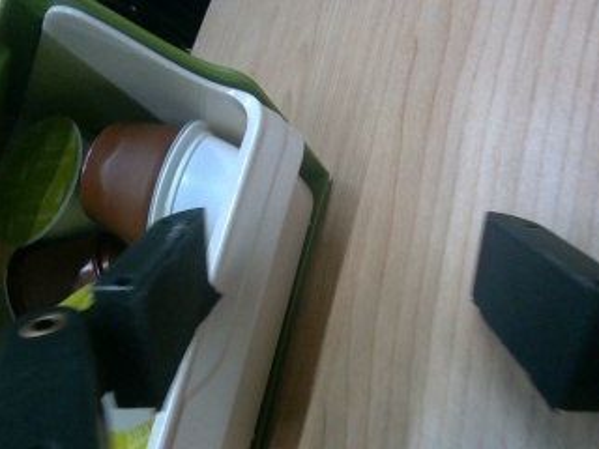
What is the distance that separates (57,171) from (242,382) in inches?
4.07

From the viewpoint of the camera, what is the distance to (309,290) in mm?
174

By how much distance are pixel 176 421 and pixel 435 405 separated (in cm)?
7.1

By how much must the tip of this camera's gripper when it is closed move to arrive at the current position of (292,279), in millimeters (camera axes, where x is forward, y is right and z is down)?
(54, -14, 15)

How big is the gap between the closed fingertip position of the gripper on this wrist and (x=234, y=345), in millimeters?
40

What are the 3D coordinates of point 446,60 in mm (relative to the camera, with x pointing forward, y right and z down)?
(158, 58, -64)

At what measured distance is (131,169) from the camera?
0.441ft

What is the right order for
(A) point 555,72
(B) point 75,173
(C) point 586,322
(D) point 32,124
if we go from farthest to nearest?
(D) point 32,124 > (B) point 75,173 > (A) point 555,72 > (C) point 586,322

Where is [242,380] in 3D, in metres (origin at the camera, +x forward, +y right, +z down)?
(0.125, -0.018, 0.048)

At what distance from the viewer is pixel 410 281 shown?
0.447 ft

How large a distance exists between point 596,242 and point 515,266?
0.034 m

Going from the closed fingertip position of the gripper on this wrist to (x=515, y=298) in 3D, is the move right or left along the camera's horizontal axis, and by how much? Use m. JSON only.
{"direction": "right", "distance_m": 0.033}

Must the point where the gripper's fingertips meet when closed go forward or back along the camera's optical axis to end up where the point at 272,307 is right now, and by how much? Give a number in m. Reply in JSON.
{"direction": "forward", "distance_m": 0.033}

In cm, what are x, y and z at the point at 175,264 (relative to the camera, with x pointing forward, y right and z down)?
(7.8, -2.4, 0.8)

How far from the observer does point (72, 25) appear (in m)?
0.115

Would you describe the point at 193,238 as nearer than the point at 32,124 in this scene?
Yes

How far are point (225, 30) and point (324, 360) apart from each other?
0.355m

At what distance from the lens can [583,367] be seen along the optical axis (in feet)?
0.215

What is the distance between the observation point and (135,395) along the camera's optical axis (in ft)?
0.233

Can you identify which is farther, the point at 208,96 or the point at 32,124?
the point at 32,124

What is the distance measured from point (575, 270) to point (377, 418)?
0.278ft

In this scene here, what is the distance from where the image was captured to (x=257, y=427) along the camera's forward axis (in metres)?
0.161

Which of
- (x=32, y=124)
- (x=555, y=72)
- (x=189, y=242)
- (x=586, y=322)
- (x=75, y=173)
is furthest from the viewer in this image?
(x=32, y=124)

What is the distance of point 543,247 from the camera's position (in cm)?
7.6

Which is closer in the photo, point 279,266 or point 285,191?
point 285,191

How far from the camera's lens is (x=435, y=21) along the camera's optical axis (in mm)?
171

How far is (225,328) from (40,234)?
0.276ft
